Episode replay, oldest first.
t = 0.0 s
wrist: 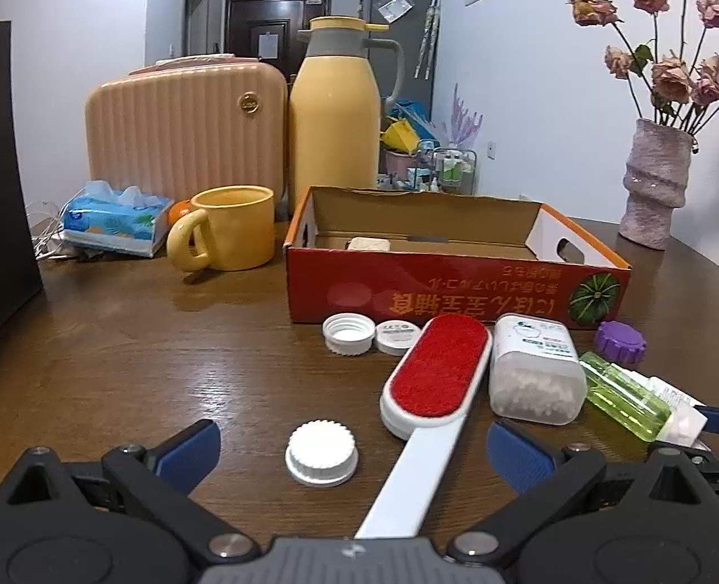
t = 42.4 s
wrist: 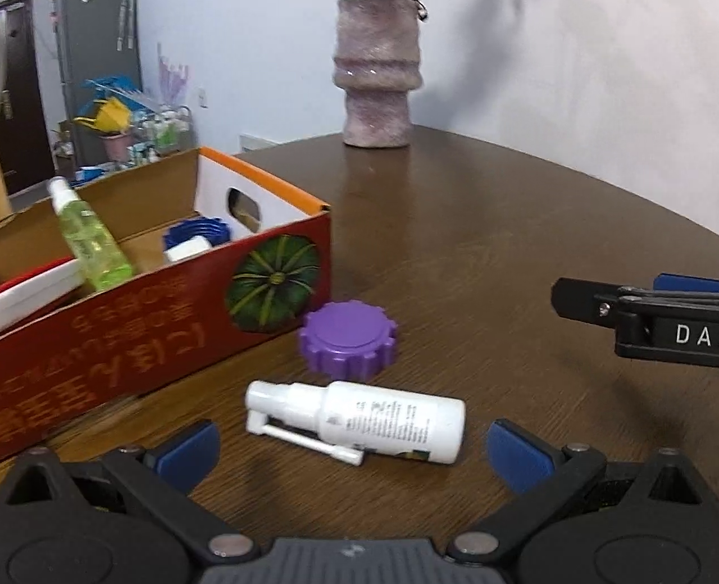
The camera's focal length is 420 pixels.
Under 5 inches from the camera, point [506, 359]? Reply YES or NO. NO
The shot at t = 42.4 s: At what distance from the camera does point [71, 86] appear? 80 inches, roughly.
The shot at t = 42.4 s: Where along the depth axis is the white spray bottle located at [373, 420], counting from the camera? That's 7 inches.
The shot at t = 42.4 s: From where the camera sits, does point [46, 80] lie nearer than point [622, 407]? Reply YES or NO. NO
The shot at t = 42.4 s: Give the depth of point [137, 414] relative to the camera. About 8 inches.
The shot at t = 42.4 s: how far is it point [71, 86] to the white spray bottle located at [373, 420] About 118 inches apart.
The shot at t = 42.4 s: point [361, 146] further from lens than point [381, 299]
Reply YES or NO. YES
